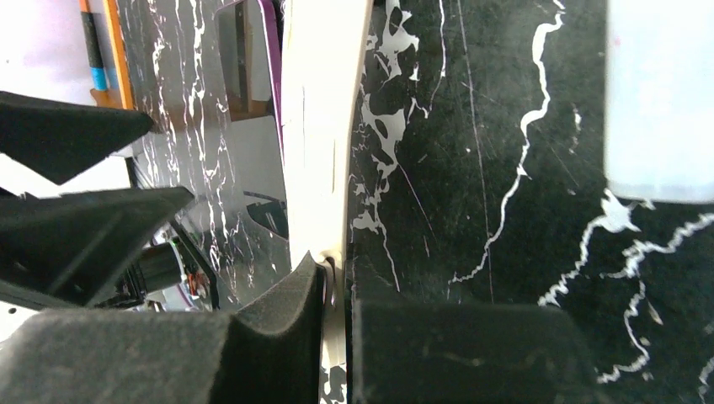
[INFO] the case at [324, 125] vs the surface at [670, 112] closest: surface at [670, 112]
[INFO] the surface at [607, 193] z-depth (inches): 4.0
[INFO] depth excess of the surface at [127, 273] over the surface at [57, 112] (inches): 8.5
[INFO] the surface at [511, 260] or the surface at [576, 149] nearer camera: surface at [576, 149]
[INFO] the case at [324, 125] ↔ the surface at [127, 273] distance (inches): 16.6
